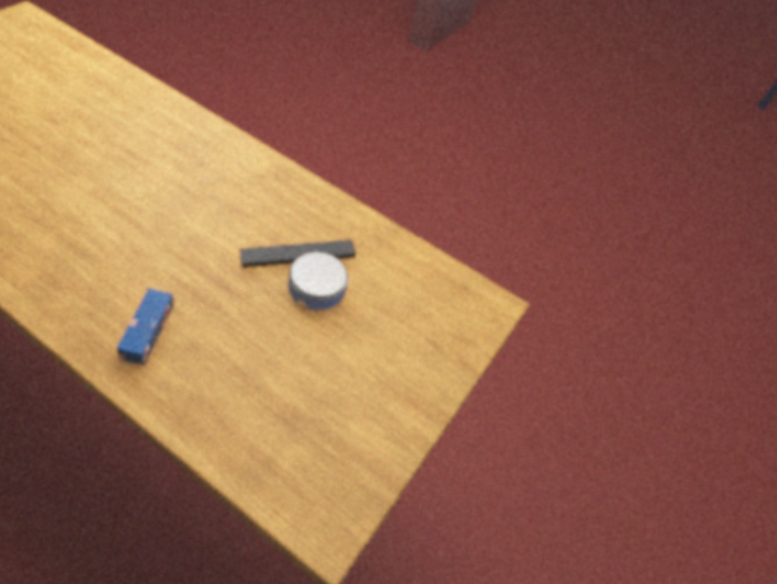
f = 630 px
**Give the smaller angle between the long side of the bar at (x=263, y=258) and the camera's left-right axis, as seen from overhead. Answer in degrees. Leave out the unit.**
16

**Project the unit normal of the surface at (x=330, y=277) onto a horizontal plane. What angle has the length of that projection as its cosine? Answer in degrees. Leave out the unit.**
90

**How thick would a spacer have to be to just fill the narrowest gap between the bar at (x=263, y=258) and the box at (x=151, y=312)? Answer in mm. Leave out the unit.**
114

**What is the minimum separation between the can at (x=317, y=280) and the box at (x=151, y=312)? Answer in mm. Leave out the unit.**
159

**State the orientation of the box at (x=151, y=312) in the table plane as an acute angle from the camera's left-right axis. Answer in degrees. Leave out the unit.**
82

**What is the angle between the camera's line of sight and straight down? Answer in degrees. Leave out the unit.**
40

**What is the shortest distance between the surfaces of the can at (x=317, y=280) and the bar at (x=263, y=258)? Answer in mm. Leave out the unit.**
9

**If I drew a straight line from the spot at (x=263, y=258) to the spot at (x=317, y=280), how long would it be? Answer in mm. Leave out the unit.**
98

